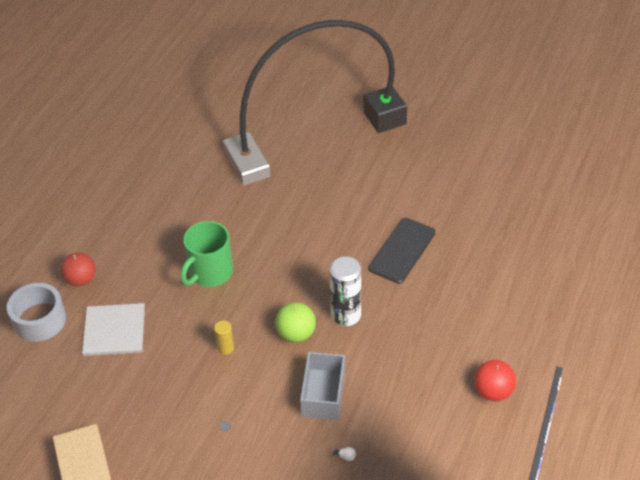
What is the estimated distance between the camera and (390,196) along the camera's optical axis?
220.8 centimetres

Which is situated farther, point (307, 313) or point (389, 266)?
point (389, 266)

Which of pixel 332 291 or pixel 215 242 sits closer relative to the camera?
pixel 332 291

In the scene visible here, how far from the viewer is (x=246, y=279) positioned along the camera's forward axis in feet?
6.824

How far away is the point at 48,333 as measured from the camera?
1993mm

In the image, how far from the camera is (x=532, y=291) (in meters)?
2.045

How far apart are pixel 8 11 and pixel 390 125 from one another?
3.145 feet

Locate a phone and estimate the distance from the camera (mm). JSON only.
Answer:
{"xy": [402, 250], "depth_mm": 2106}

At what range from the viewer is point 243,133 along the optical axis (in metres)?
2.217

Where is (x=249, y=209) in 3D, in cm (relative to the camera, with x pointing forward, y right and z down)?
(219.5, -13.6, -5.9)

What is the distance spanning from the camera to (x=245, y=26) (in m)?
2.566

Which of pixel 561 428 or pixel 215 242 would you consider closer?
pixel 561 428

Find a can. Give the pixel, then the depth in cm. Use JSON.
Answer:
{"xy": [345, 290], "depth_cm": 192.5}

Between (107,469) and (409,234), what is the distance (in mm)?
711

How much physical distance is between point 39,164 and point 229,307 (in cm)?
54.7

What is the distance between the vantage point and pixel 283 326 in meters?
1.945

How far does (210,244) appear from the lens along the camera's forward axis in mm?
2101

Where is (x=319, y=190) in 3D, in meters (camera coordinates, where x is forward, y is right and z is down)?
(2.224, -0.001, -0.097)

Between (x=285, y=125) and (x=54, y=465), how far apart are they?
0.866m
